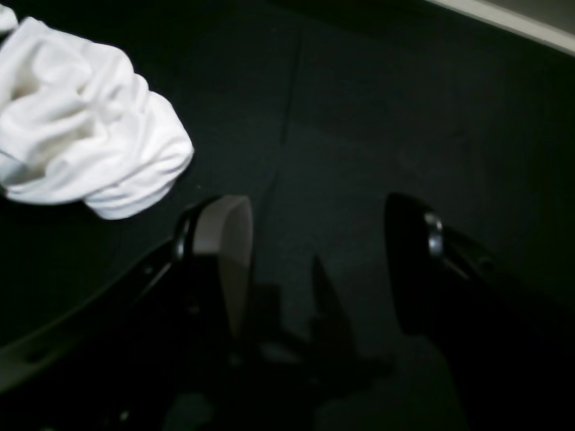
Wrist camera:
measured distance the spot at x=490, y=108 to the spot at x=566, y=67 (centimeters): 24.1
distance from the spot at x=430, y=40 to the spot at x=565, y=180 (centimeters): 25.4
estimated depth of the spot at x=566, y=67 (centimeters): 49.8
the spot at x=537, y=155 camera depth (centimeters): 38.7
